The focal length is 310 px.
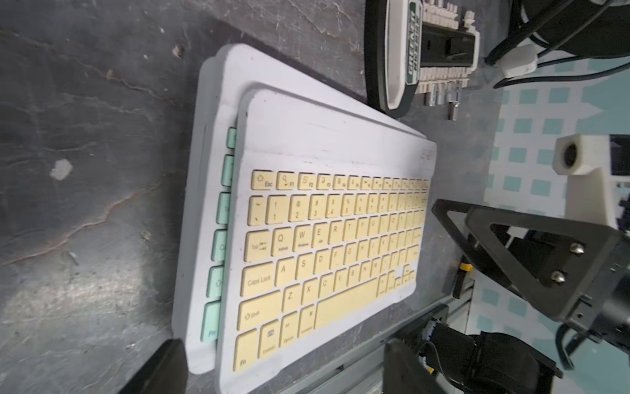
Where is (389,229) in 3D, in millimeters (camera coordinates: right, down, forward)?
(57, 24, 253)

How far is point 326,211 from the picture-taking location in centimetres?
18.7

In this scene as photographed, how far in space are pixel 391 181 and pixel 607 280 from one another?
0.142 metres

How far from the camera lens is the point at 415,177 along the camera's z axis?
0.894ft

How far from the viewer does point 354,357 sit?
357mm

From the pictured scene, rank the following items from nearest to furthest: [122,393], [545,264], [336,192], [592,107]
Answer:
[122,393], [336,192], [545,264], [592,107]

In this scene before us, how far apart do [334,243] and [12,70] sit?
0.556 ft

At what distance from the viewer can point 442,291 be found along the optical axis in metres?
0.524

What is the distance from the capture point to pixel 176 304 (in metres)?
0.136

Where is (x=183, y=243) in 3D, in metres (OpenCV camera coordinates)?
(-0.061, 0.020, 0.134)

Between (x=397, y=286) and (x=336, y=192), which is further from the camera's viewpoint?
(x=397, y=286)

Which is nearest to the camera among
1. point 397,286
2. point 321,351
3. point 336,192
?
point 336,192

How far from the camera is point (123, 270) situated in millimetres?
123

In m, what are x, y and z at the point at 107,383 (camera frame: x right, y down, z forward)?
(-0.090, 0.076, 0.125)

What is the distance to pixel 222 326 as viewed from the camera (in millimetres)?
137

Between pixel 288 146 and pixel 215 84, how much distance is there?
45 millimetres

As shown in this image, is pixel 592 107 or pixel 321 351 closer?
pixel 321 351

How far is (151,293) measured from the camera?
0.137 m

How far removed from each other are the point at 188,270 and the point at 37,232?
2.21 inches

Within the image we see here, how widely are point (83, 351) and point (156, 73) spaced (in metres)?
0.111

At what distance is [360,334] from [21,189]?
334mm

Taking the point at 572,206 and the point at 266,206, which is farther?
the point at 572,206

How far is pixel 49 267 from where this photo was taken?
100 millimetres
